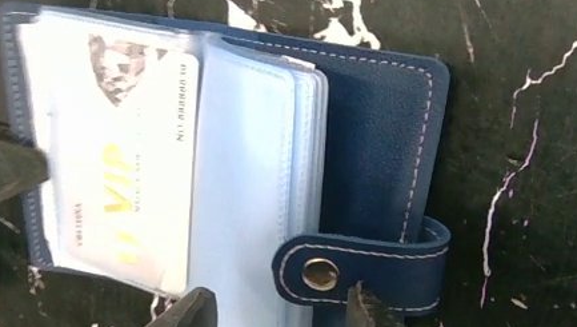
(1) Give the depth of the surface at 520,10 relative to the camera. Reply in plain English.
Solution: It's roughly 14.2 cm from the lens.
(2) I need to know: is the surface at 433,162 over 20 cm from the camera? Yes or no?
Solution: No
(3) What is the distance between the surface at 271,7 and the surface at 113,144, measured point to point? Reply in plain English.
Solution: About 7.2 cm, straight-line.
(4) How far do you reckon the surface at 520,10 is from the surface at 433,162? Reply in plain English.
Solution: 4.2 cm
